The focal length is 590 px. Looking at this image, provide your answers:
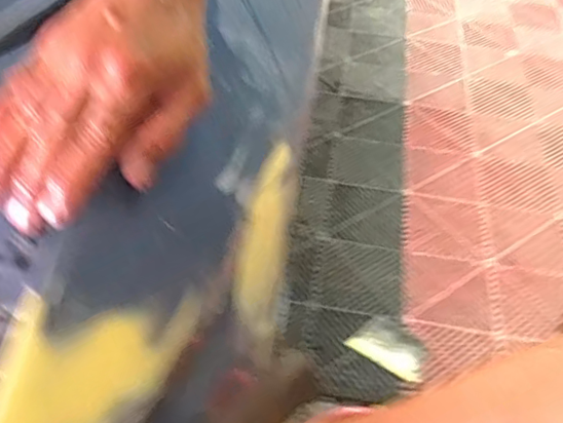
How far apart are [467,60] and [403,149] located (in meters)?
0.604

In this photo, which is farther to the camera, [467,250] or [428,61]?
[428,61]

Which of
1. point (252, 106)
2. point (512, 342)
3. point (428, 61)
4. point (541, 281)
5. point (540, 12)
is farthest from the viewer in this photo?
point (540, 12)

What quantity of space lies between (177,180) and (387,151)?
136.0cm

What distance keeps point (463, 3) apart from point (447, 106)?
80.0cm

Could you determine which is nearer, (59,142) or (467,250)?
(59,142)

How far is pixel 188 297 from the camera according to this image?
1.272 ft

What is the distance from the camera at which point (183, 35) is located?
35.6 cm

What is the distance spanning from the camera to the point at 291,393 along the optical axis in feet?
3.693

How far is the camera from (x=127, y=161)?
34.4 centimetres

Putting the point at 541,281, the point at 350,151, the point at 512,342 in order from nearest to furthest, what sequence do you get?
the point at 512,342 → the point at 541,281 → the point at 350,151

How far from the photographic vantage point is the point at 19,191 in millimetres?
329

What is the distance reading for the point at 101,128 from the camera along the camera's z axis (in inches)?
13.03

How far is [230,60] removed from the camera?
0.450m

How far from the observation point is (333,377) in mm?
1153

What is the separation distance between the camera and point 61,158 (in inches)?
12.88

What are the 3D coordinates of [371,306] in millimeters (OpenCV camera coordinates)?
(198, 209, 1291)

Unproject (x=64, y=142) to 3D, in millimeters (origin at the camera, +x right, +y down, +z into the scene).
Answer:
(-121, -39, 326)

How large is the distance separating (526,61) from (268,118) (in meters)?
1.894

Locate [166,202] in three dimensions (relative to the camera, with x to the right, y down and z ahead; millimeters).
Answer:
(-74, -6, 378)

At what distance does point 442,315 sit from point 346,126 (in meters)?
0.671

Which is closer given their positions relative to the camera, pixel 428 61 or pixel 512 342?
pixel 512 342

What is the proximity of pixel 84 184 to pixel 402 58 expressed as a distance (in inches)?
73.41
